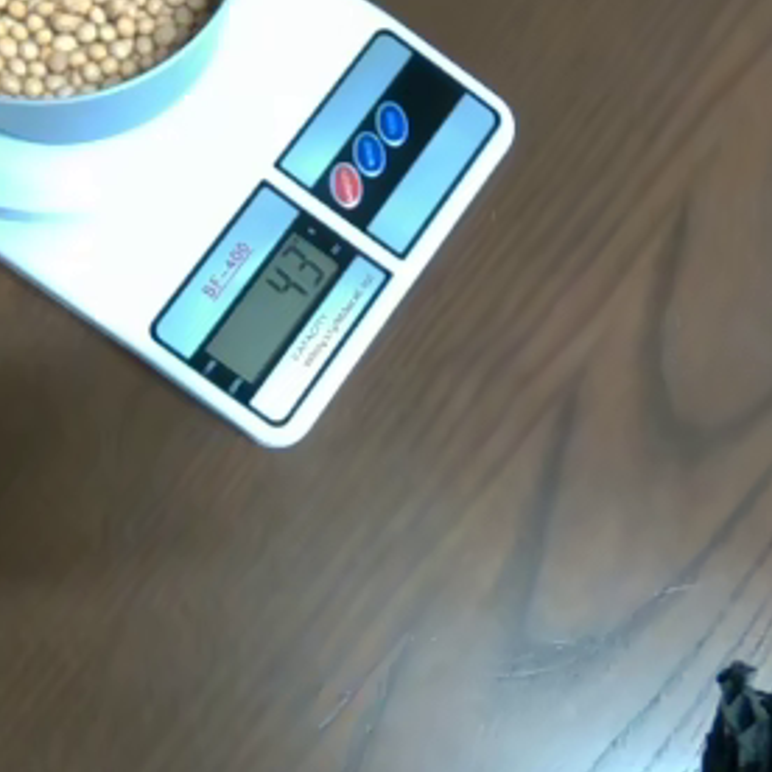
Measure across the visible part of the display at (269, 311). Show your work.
Physical size: about 5.0 cm
Edge pixels: (229, 366), (316, 249)
Size in the image = sqrt((316 - 229)^2 + (366 - 249)^2) = 146 px
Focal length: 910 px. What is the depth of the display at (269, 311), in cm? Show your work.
Depth = focal length * physical size / size in the image = 910 * 5.0 / 146 = 31.2 cm
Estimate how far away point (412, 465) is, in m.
0.314
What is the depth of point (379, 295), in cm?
31.1
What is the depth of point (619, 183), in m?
0.338
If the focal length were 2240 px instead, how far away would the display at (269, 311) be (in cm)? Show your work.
Depth = focal length * physical size / size in the image = 2240 * 5.0 / 146 = 76.7 cm
